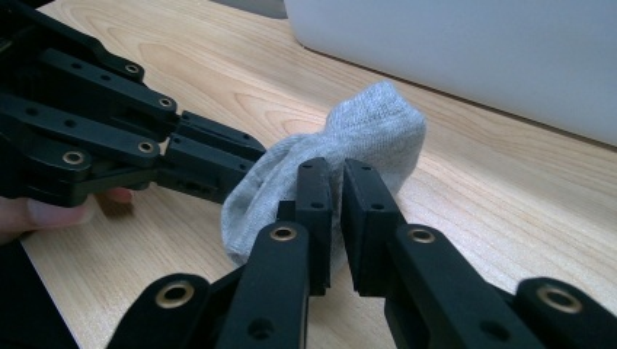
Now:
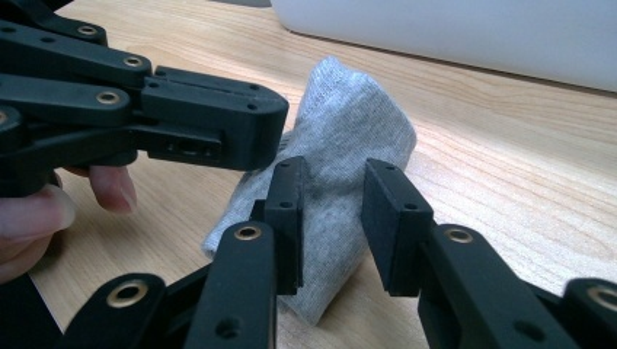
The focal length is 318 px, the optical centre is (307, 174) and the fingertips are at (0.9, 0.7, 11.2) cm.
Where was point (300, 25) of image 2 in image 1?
[315, 43]
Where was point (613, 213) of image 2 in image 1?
[594, 256]
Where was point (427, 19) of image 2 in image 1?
[439, 55]
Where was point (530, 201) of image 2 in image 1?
[521, 238]
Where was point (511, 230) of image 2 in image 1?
[503, 265]
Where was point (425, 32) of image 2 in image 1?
[436, 67]
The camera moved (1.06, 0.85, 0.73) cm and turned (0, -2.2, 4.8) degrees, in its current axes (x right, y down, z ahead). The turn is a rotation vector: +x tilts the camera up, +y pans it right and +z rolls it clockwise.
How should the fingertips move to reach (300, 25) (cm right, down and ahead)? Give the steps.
Match in image 1: (315, 43)
Lens distortion: small
Without the rotation = (315, 43) rotated by (0, 2.2, -4.8) degrees = (316, 42)
Parallax in y = 42 - 25 = 17 px
Pixels from centre = 42 - 174 = -132 px
Depth = (focal length * move down - pixels from centre * move ahead) / parallax = (318 * 0.85 - (-132) * 0.73) / 17 = (270.3 - (-96.36)) / 17 = 366.66 / 17 = 21.6 cm
Right of the camera = (x - centre x) * depth / focal length = (300 - 307) * 21.6 / 318 = -0.5 cm
Down from the camera = (y - centre y) * depth / focal length = (25 - 174) * 21.6 / 318 = -10.1 cm
From the fingertips = (right, down, depth) - fingertips = (-0.5, -10.1, 21.6) - (0.9, 0.7, 11.2) = (-1.4, -10.8, 10.4) cm
Would the fingertips close on that exact spot? no
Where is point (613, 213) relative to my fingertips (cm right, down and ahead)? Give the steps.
Match in image 1: (594, 256)
Lens distortion: small
Without the rotation = (594, 256) rotated by (0, 2.2, -4.8) degrees = (623, 233)
Parallax in y = 233 - 213 = 20 px
Pixels from centre = 233 - 174 = 59 px
Depth = (focal length * move down - pixels from centre * move ahead) / parallax = (318 * 0.85 - 59 * 0.73) / 20 = (270.3 - 43.07) / 20 = 227.23 / 20 = 11.4 cm
Right of the camera = (x - centre x) * depth / focal length = (613 - 307) * 11.4 / 318 = 11.0 cm
Down from the camera = (y - centre y) * depth / focal length = (213 - 174) * 11.4 / 318 = 1.4 cm
From the fingertips = (right, down, depth) - fingertips = (11.0, 1.4, 11.4) - (0.9, 0.7, 11.2) = (10.1, 0.7, 0.2) cm
Would the fingertips close on that exact spot? no
